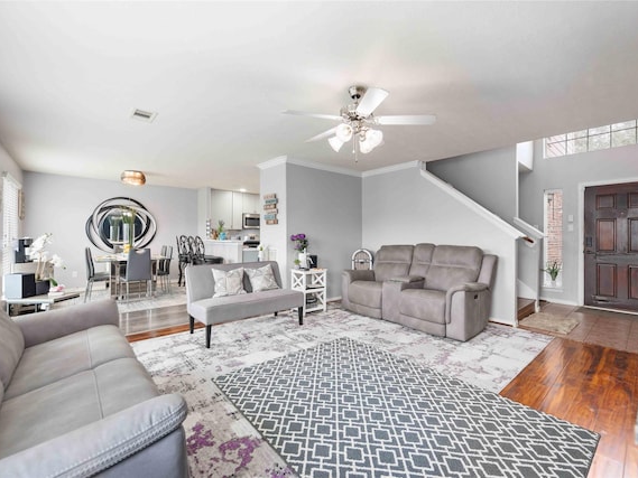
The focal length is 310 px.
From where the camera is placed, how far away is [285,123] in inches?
138

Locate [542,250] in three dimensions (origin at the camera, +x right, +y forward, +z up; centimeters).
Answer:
(410, 555, -21)

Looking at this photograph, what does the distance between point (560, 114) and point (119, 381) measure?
14.0 ft

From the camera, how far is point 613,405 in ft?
6.92

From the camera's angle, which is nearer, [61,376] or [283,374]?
[61,376]

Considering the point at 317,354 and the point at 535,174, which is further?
the point at 535,174

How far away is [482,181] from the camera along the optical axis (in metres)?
5.57

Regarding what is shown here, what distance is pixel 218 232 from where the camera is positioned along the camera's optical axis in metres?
8.23

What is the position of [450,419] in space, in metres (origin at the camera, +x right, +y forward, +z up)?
(0.85, 1.99, -1.17)

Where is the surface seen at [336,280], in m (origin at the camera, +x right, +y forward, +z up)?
(0.34, 5.71, -0.76)

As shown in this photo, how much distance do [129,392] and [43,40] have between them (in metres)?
2.27

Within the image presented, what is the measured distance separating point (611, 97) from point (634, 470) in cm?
291

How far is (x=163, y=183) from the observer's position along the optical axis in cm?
762

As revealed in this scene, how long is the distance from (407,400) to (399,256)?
2877mm

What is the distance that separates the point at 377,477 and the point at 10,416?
5.30 ft

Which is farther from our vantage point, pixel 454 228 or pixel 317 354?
pixel 454 228

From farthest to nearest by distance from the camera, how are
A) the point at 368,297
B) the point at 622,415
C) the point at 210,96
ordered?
1. the point at 368,297
2. the point at 210,96
3. the point at 622,415

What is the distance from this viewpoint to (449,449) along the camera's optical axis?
1.71 meters

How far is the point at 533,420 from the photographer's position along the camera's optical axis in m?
1.96

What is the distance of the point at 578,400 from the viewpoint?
2205 mm

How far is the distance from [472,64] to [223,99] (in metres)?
2.12

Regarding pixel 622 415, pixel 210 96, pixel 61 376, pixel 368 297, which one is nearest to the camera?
pixel 61 376

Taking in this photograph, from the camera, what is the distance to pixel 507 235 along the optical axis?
13.8 ft
